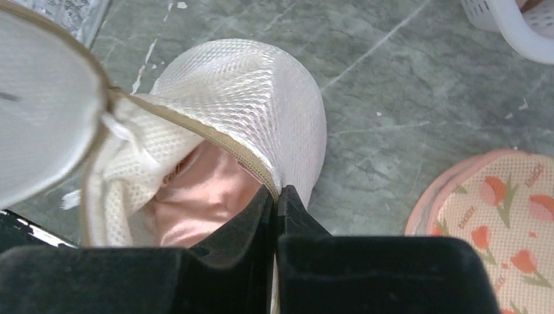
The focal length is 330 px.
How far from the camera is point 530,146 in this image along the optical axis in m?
0.292

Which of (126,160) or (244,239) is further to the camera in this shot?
(126,160)

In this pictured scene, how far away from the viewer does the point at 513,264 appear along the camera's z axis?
0.288 meters

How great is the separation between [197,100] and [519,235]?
29.4 cm

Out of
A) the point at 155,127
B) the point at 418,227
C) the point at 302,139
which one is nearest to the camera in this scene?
the point at 302,139

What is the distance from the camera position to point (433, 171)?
0.990 ft

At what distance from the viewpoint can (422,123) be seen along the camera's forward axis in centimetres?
29.6

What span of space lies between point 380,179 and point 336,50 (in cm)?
12.5

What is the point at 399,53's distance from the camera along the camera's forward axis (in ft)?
0.946

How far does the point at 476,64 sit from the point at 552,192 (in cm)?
12.5

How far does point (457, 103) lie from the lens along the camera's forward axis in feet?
0.954

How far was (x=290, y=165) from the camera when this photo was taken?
16.2 cm

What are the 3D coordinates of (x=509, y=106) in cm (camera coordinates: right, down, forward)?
(21.0, -4.6, 28.8)

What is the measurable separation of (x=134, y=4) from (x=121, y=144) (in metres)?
0.159

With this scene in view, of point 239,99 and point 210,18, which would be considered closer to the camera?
point 239,99

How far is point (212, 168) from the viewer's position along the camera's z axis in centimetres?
22.9

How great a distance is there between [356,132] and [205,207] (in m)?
0.152

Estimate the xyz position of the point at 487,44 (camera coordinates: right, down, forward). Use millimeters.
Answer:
(187, -100, 281)

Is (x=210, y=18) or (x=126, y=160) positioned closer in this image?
(x=126, y=160)

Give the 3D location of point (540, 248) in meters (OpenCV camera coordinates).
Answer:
(0.231, 0.080, 0.279)

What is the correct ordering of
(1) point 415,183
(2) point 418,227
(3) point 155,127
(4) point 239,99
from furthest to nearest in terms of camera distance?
1. (1) point 415,183
2. (2) point 418,227
3. (3) point 155,127
4. (4) point 239,99

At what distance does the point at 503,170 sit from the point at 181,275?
306 millimetres

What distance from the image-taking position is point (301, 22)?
0.954 ft
